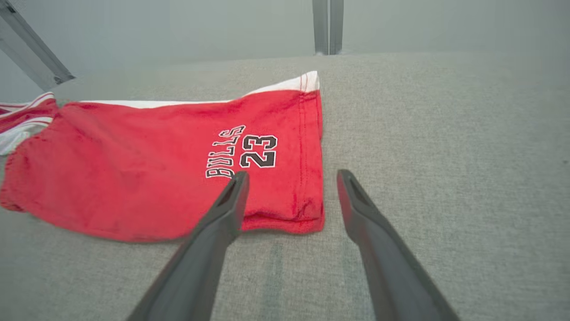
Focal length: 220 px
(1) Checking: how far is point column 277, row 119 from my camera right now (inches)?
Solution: 8.6 in
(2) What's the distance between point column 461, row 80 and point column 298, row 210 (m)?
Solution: 0.251 m
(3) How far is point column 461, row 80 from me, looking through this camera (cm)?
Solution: 24.7 cm
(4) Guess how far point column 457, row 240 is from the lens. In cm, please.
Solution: 14.4 cm
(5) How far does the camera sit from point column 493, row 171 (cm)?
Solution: 17.0 cm
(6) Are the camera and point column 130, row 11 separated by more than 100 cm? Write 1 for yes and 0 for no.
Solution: 0
